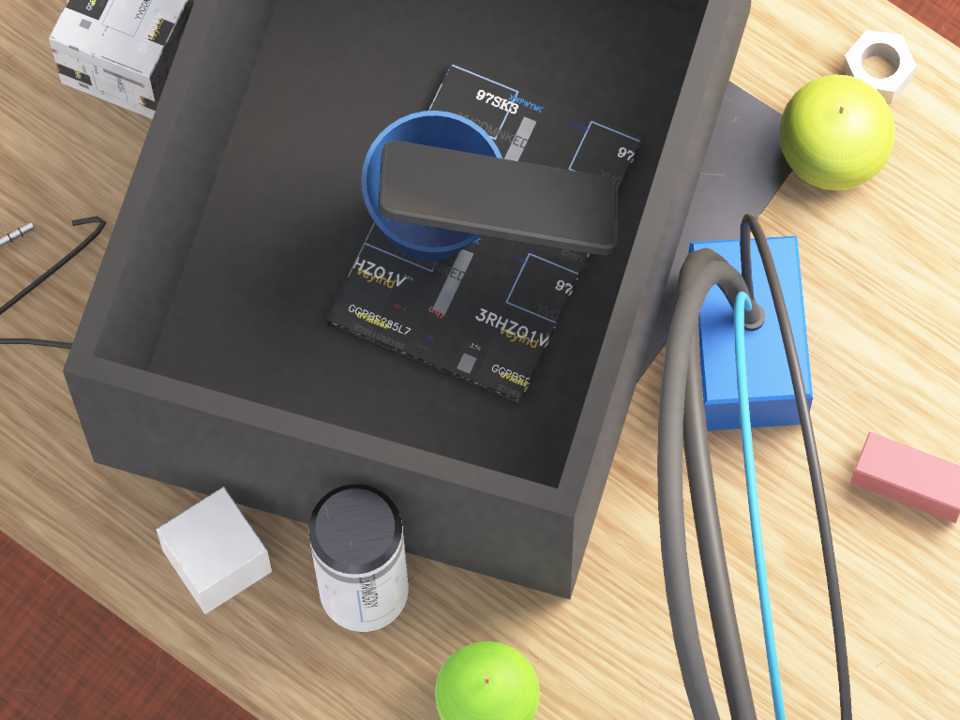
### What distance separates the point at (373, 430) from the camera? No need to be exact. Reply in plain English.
The point at (373, 430) has a depth from the camera of 2.3 m.

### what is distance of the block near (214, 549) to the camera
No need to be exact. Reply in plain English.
The camera is separated from the block near (214, 549) by 2.3 m.

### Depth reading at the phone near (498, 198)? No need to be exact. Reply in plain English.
The z-distance from the camera to the phone near (498, 198) is 2.2 m.

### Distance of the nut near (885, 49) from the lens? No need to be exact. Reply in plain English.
The nut near (885, 49) is at a depth of 2.4 m.

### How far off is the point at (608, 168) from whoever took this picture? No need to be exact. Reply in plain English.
From the viewpoint of this photo, the point at (608, 168) is 2.4 m away.

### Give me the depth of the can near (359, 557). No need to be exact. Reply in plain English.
The estimated depth of the can near (359, 557) from the camera is 2.2 m.

